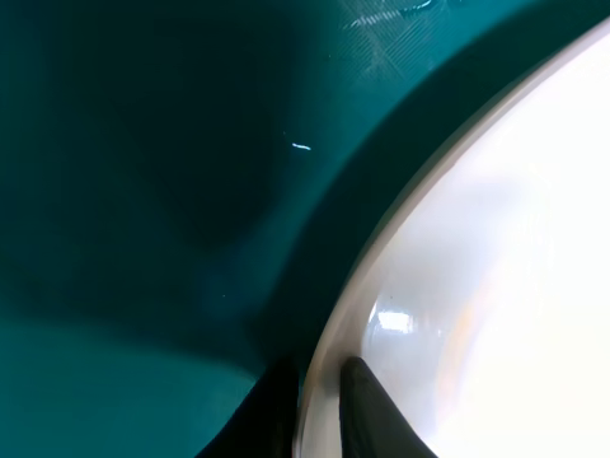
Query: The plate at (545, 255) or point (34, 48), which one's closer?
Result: point (34, 48)
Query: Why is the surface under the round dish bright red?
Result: It's teal, not red.
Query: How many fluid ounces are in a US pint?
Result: 16 fluid ounces
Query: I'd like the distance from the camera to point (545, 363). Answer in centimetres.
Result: 9.7 cm
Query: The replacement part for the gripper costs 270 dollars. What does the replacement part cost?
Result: 270 dollars
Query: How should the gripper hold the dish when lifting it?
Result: Grip the rim firmly but gently, and keep the dish level as it rises.
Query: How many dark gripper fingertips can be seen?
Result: Two dark gripper fingertips can be seen.
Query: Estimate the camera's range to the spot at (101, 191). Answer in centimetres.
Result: 7.4 cm
